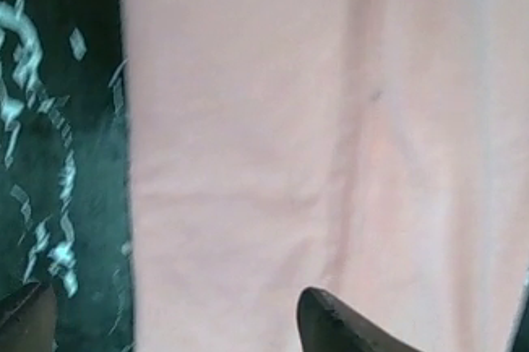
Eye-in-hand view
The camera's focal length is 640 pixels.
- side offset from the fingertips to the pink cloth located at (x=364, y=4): 8 centimetres right
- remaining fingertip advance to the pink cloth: 17 centimetres
